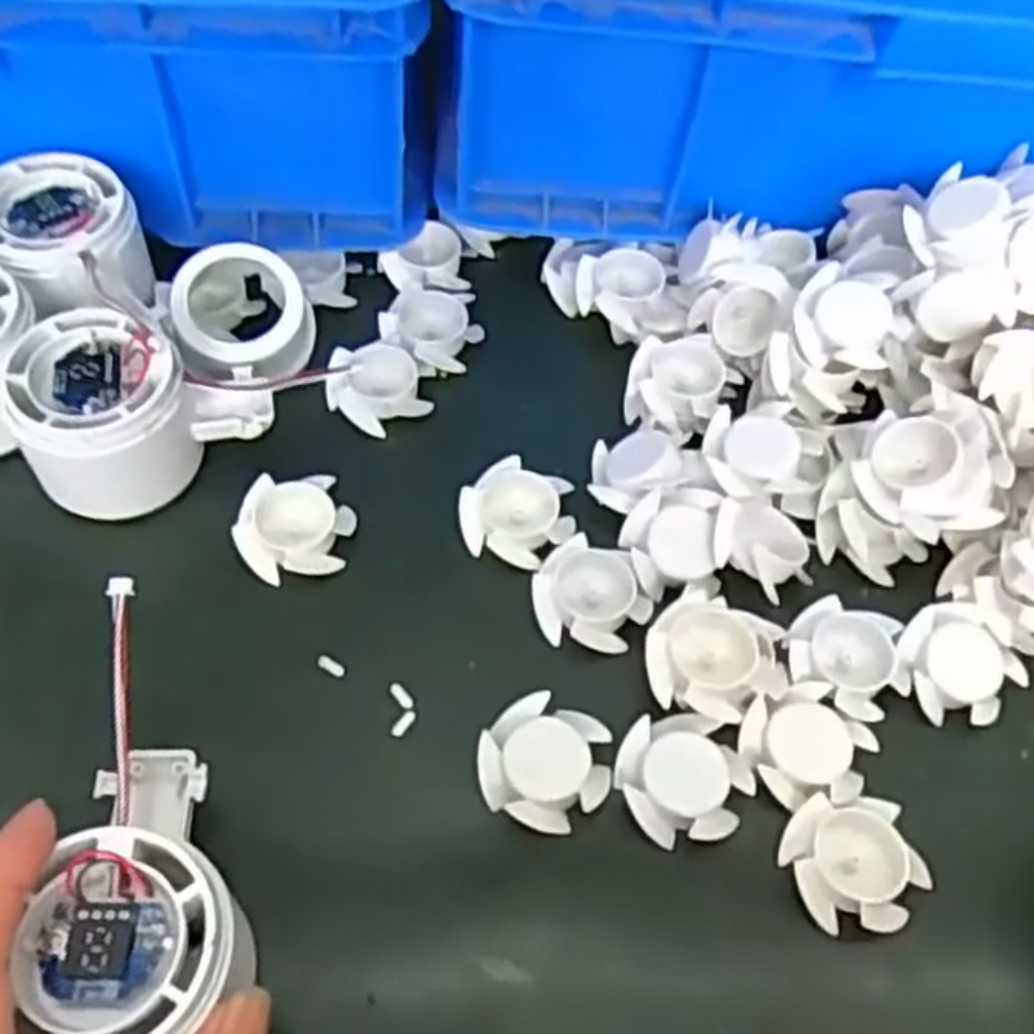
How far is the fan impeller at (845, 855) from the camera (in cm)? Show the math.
Endpoints: (778, 864), (925, 864)
Physical size: about 4.4 cm
Size in the image = 925 - 778 = 147 px
Focal length: about 1040 px
Distance from the camera = focal length * physical size / size in the image = 1040 * 4.4 / 147 = 31.1 cm
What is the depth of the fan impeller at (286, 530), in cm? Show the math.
Endpoints: (230, 530), (355, 530)
Physical size: about 4.4 cm
Size in the image = 355 - 230 = 125 px
Distance from the camera = focal length * physical size / size in the image = 1040 * 4.4 / 125 = 36.6 cm
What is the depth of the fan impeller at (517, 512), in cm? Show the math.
Endpoints: (458, 523), (576, 523)
Physical size: about 4.2 cm
Size in the image = 576 - 458 = 118 px
Distance from the camera = focal length * physical size / size in the image = 1040 * 4.2 / 118 = 37.0 cm
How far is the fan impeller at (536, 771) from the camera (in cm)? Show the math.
Endpoints: (544, 690), (544, 834)
Physical size: about 4.5 cm
Size in the image = 834 - 690 = 144 px
Distance from the camera = focal length * physical size / size in the image = 1040 * 4.5 / 144 = 32.5 cm
